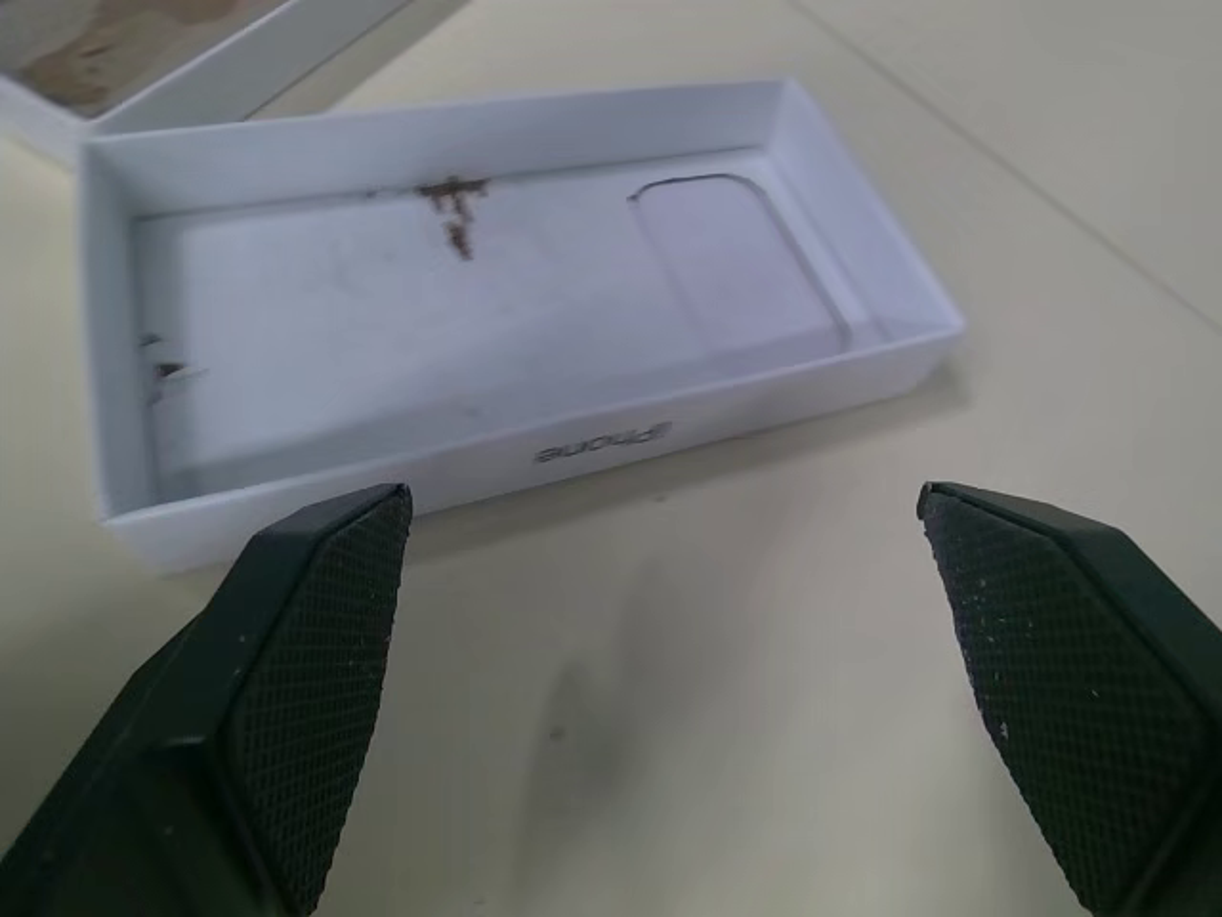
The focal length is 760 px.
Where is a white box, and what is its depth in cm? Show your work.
Position in the image: (518, 306)
Edge pixels: (90, 357), (928, 272)
Size in pixels = sqrt((928 - 90)**2 + (357 - 272)**2) = 842 px
Physical size ~ 20.9 cm
Distance from the camera = focal length * physical size / size in pixels = 760 * 20.9 / 842 = 18.9 cm
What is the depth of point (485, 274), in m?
0.205
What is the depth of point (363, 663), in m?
0.082
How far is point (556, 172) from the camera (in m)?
0.229
